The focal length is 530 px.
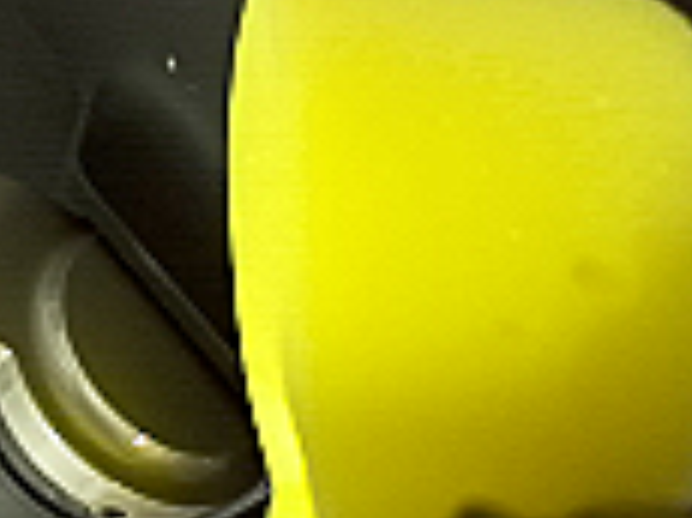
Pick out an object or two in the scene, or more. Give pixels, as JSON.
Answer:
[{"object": "bright yellow sponge", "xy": [496, 262]}]

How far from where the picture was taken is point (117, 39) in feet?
0.75

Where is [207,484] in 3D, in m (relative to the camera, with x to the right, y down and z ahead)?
(-0.048, 0.079, 0.179)

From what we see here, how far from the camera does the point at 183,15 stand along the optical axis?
21.6 centimetres

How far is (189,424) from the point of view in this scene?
0.18 metres

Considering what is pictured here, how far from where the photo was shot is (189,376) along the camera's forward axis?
0.625ft

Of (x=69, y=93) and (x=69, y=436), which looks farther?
(x=69, y=93)

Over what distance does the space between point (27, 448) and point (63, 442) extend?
0.57 inches

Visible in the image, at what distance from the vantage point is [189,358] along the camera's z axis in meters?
0.20

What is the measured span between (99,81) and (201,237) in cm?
9.3

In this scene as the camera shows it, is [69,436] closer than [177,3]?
Yes

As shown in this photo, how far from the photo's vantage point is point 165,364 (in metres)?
0.19

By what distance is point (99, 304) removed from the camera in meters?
0.18

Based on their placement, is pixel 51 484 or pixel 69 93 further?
pixel 69 93

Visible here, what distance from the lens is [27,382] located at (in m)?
0.16

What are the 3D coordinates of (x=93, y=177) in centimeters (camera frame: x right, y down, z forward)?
(-9.7, -3.1, 19.5)

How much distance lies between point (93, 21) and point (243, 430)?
0.19m
